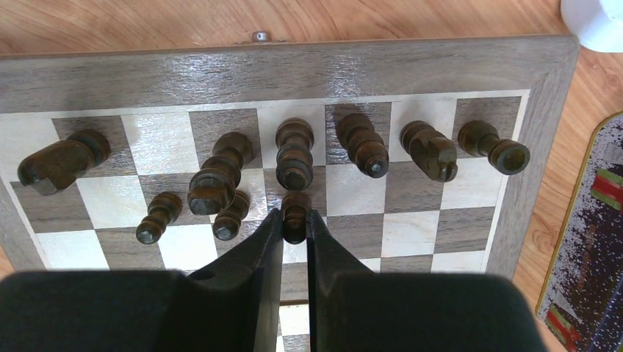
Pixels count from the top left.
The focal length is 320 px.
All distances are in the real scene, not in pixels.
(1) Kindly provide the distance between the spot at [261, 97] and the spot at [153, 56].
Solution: approximately 1.9 inches
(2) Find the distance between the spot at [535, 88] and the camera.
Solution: approximately 5.7 inches
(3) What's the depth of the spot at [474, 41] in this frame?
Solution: approximately 5.3 inches
